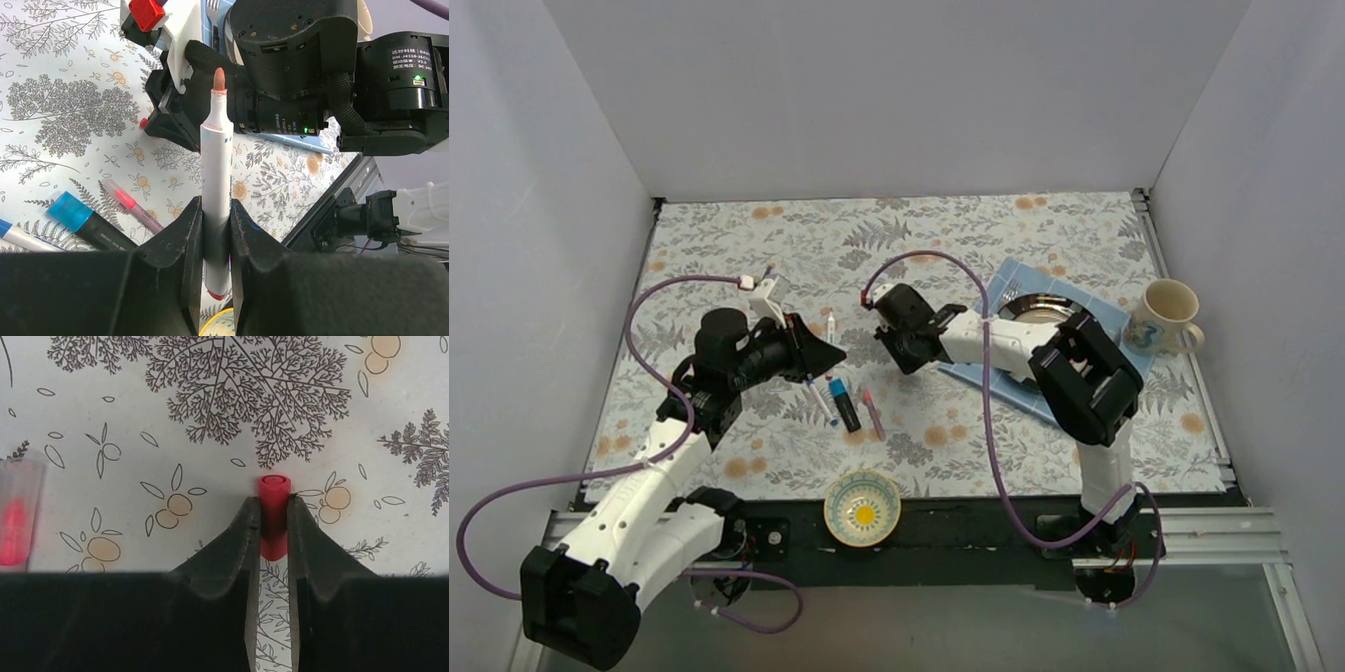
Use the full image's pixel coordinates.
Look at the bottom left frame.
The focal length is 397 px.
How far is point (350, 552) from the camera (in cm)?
16.2
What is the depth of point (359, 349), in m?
0.136
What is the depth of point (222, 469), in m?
0.148
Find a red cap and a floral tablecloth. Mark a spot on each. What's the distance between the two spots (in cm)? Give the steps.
Red cap: at (274, 495), depth: about 14.4 cm
Floral tablecloth: at (440, 361), depth: about 13.8 cm
Difference in the image plane: about 7.5 cm
Depth difference = 14.4 - 13.8 = 0.6 cm
Straight-line distance = sqrt(difference in the image plane^2 + depth difference^2) = sqrt(7.5^2 + 0.6^2) = 7.5 cm
